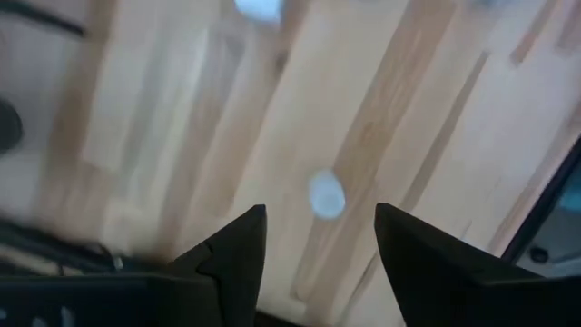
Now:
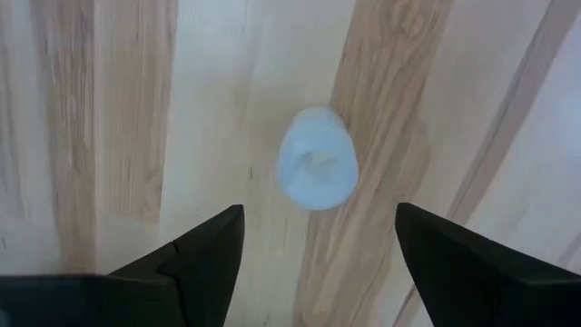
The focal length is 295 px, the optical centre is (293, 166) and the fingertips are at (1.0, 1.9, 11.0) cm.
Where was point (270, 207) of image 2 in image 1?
[293, 216]
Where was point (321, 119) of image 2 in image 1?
[328, 175]
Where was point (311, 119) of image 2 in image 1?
[323, 174]
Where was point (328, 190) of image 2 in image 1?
[329, 209]
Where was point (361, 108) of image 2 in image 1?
[347, 172]
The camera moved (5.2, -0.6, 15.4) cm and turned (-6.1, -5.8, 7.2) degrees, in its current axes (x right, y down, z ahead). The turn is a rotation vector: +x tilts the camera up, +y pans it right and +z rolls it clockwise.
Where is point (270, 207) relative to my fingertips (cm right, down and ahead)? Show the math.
Same point in image 1: (293, 216)
Lens distortion: small
Without the rotation = (293, 216) rotated by (6.1, 5.8, -7.2) degrees = (327, 182)
Shift in x = 327 - 270 = 57 px
Pixels from centre = 327 - 293 = 34 px
Depth = (focal length * move right - pixels from centre * move ahead) / shift = (295 * 5.2 - 34 * 15.4) / 57 = (1534 - 523.6) / 57 = 1010.4 / 57 = 17.7 cm
Right of the camera = (x - centre x) * depth / focal length = (270 - 293) * 17.7 / 295 = -1.4 cm
Down from the camera = (y - centre y) * depth / focal length = (207 - 166) * 17.7 / 295 = 2.5 cm
Offset = (right, down, depth) - fingertips = (-1.4, 2.5, 17.7) - (1.0, 1.9, 11.0) = (-2.4, 0.6, 6.7) cm
If I closed now, would that point be between the fingertips? no
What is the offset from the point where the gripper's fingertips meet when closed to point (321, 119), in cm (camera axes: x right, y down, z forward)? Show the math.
Same point in image 1: (328, 175)
Lens distortion: small
Without the rotation = (328, 175) rotated by (6.1, 5.8, -7.2) degrees = (358, 137)
Shift in x = 358 - 321 = 37 px
Pixels from centre = 358 - 293 = 65 px
Depth = (focal length * move right - pixels from centre * move ahead) / shift = (295 * 5.2 - 65 * 15.4) / 37 = (1534 - 1001) / 37 = 533 / 37 = 14.4 cm
Right of the camera = (x - centre x) * depth / focal length = (321 - 293) * 14.4 / 295 = 1.4 cm
Down from the camera = (y - centre y) * depth / focal length = (119 - 166) * 14.4 / 295 = -2.3 cm
Offset = (right, down, depth) - fingertips = (1.4, -2.3, 14.4) - (1.0, 1.9, 11.0) = (0.4, -4.2, 3.4) cm
If I closed now, would that point be between the fingertips? no
